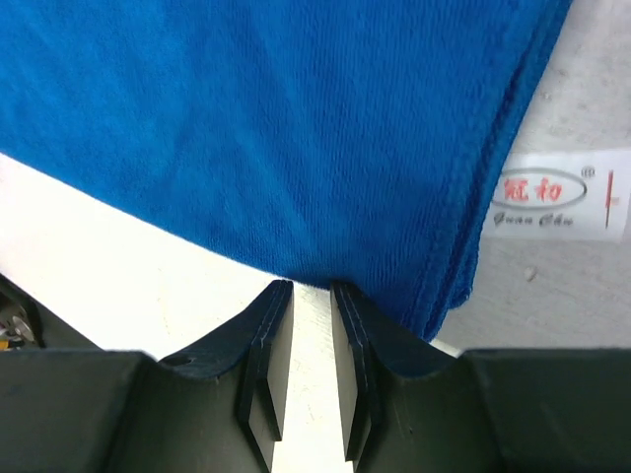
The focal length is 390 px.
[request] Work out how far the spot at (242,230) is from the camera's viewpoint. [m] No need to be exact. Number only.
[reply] 0.16
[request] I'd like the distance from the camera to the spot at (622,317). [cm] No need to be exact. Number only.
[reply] 11
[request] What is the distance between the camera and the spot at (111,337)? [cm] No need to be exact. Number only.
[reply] 30
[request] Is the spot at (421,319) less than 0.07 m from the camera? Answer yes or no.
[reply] No.
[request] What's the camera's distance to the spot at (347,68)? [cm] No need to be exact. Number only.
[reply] 11
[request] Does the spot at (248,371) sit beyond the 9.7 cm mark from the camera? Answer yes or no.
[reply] No.
